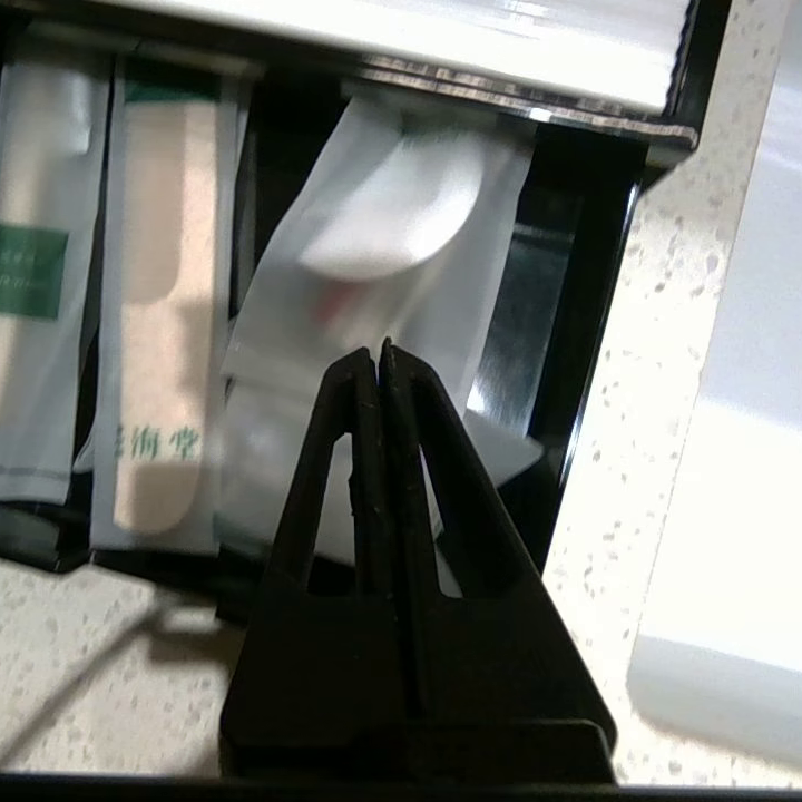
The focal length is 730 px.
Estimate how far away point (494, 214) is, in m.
0.195
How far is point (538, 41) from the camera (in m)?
0.171
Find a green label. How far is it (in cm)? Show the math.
Pixel: (28, 248)
Endpoints: (17, 313), (28, 227)
Size in the image = sqrt((28 - 17)**2 + (313 - 227)**2) = 87 px
Actual size ~ 2.7 cm
Distance from the camera = focal length * actual size / size in the image = 730 * 2.7 / 87 = 22.7 cm
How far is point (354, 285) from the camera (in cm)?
19.3
